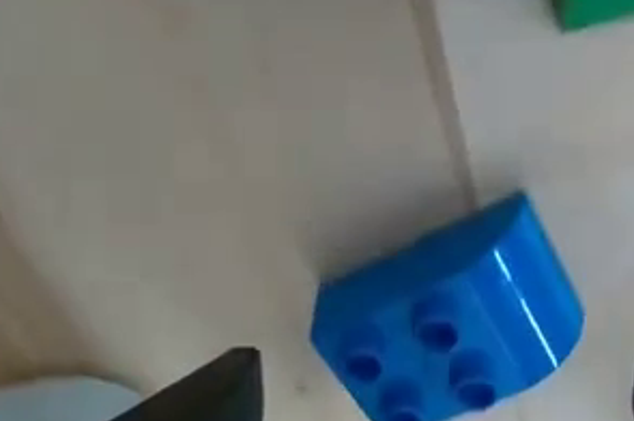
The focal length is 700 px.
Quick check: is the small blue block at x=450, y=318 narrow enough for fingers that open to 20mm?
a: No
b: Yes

a

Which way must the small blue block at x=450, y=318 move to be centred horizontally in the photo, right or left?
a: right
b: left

b

